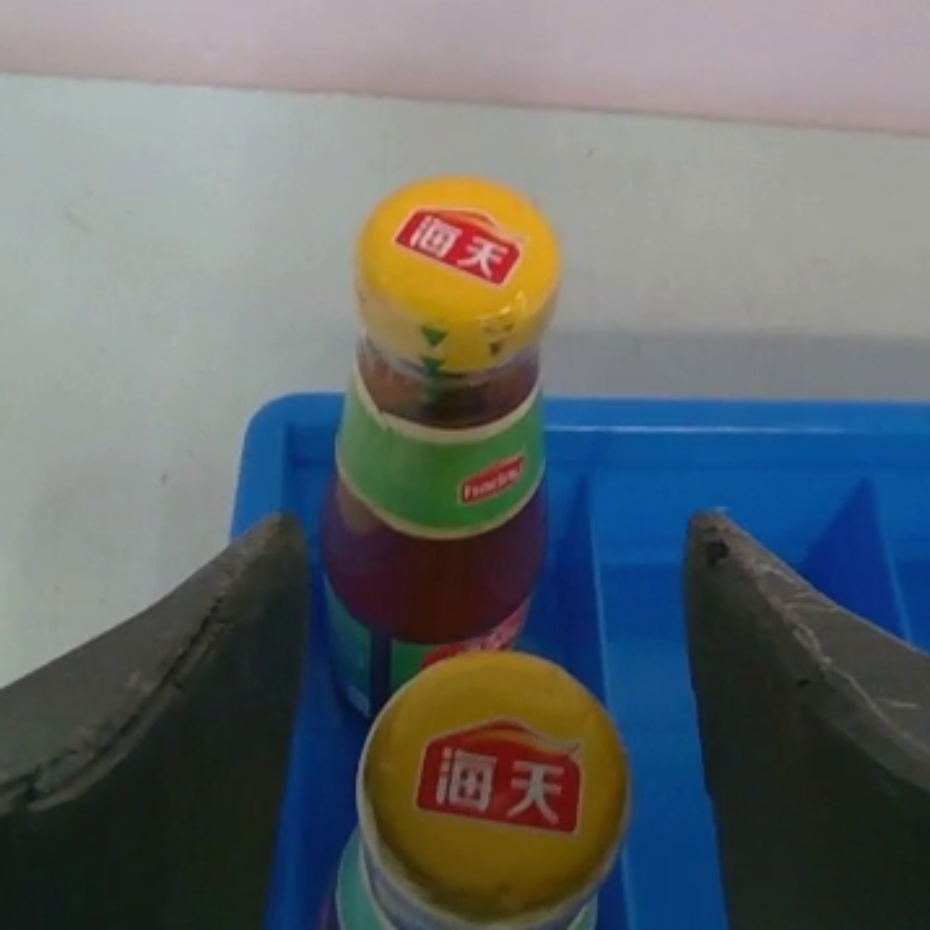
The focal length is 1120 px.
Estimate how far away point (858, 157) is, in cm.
48.7
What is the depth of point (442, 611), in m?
0.241
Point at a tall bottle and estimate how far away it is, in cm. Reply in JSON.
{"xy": [458, 913], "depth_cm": 13.0}
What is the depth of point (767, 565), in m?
0.120
